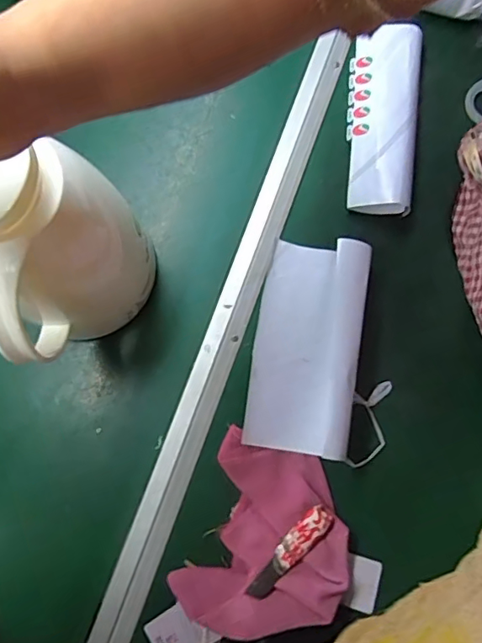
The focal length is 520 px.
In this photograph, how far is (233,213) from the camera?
625 mm

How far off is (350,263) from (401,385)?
6.03 inches

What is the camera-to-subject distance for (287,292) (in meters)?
0.581

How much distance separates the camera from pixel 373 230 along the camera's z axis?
61.3 cm

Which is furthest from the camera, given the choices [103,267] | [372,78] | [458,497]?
[372,78]

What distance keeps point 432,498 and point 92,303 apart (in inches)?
16.37

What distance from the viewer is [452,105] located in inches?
25.29

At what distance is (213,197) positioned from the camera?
0.624m

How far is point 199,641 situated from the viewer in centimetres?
52.3

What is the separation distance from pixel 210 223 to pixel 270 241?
81mm

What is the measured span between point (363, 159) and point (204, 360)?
11.65 inches

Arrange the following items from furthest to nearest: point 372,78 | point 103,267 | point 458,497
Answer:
point 372,78 > point 458,497 > point 103,267

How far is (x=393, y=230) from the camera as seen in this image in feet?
2.006

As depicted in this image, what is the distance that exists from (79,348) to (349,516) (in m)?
0.353

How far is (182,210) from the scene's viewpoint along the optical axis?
0.616 meters

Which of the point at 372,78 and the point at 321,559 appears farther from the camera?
the point at 372,78

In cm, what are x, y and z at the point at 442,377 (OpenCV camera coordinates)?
(22.7, 6.3, 58.0)

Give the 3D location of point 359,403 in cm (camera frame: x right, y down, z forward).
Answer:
(13.1, 9.0, 56.9)

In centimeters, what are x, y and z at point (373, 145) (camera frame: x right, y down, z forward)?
(15.5, -20.5, 59.6)

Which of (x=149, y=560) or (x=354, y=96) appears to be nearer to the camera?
(x=149, y=560)

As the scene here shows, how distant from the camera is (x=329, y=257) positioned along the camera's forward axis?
0.594m

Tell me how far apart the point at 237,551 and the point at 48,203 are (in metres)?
0.374

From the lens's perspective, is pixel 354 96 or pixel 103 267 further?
pixel 354 96
